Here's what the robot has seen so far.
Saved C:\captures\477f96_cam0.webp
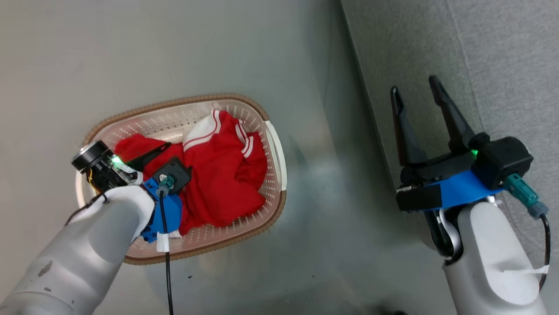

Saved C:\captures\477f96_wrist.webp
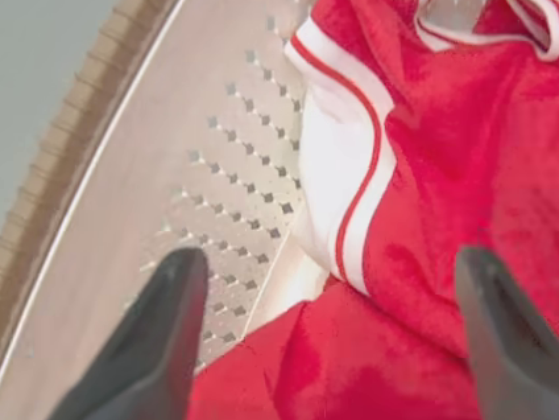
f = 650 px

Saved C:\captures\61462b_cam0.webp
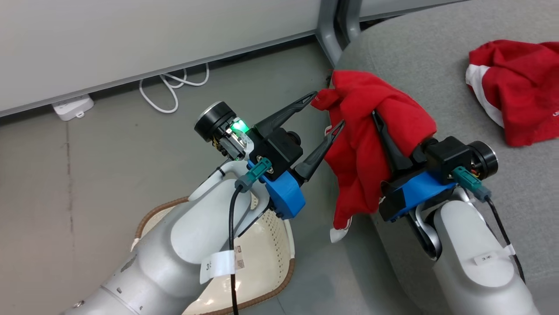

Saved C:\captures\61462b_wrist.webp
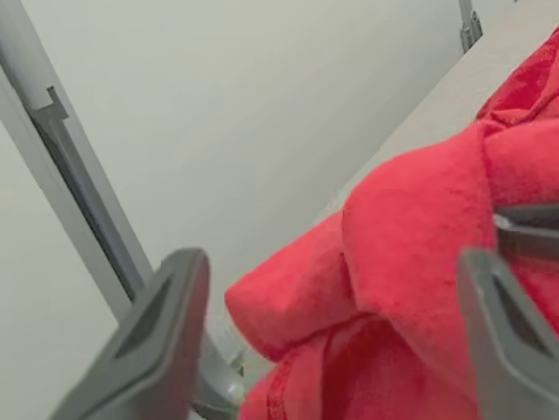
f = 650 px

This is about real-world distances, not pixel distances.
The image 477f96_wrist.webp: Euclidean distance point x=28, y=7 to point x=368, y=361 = 0.283m
